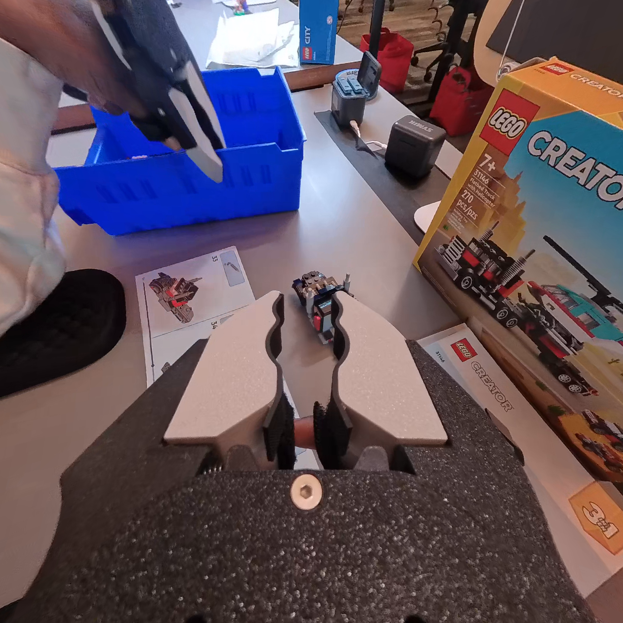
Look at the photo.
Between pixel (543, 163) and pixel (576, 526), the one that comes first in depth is pixel (543, 163).
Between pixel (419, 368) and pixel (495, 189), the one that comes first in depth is pixel (419, 368).
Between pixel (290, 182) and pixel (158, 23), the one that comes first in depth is pixel (158, 23).
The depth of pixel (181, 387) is 3.0 inches.
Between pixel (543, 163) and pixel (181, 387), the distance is 9.5 inches.
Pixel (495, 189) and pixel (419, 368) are 7.8 inches apart.
